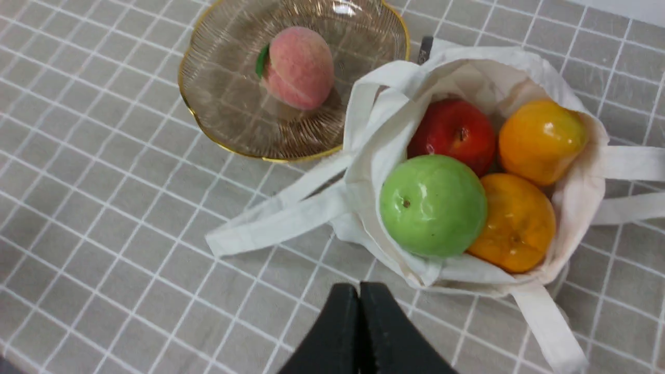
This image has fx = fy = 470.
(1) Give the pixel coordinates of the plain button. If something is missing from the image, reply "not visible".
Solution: not visible
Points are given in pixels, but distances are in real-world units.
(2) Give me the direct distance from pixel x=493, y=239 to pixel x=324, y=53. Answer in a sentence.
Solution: I get 247mm.
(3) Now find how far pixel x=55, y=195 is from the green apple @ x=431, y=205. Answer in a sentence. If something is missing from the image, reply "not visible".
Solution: That's roughly 431mm.
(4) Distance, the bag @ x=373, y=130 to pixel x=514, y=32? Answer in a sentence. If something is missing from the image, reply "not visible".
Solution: I'd say 271mm.
